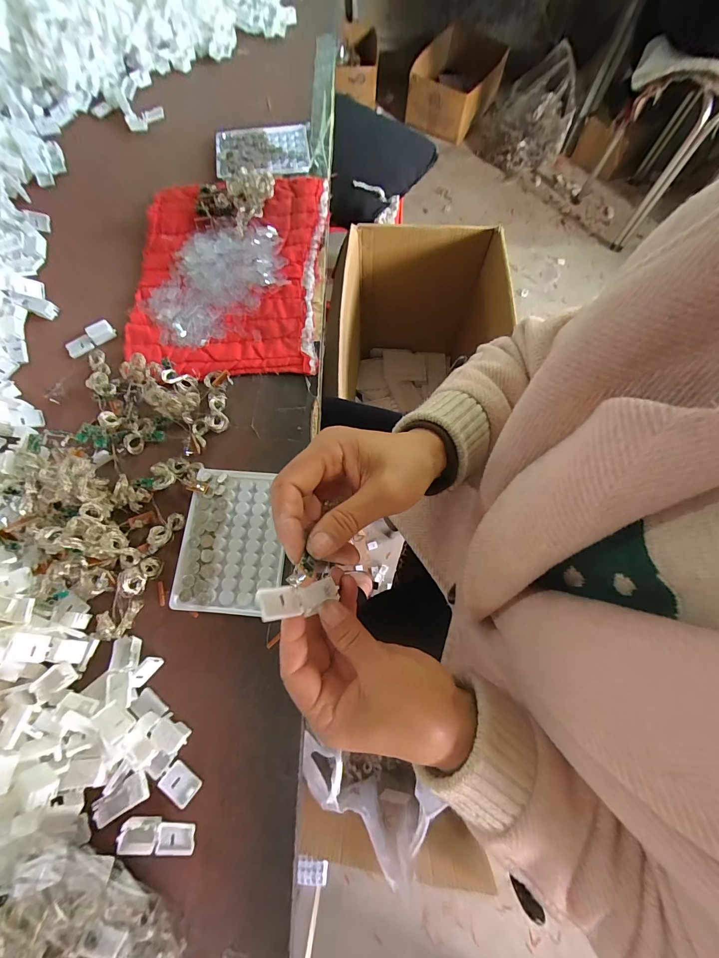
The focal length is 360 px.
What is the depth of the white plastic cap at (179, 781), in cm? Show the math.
Edges: (165, 772), (192, 799)
Physical size ≈ 3.0 cm
Size in pixels = √((192 − 165)² + (799 − 772)²) = 38 px
Depth = focal length × physical size / size in pixels = 360 × 3.0 / 38 = 28.4 cm
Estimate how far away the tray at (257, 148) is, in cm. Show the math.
Edges: (215, 157), (310, 149)
Physical size ≈ 13.7 cm
Size in pixels = √((310 − 215)² + (157 − 149)²) = 95 px
Depth = focal length × physical size / size in pixels = 360 × 13.7 / 95 = 51.9 cm
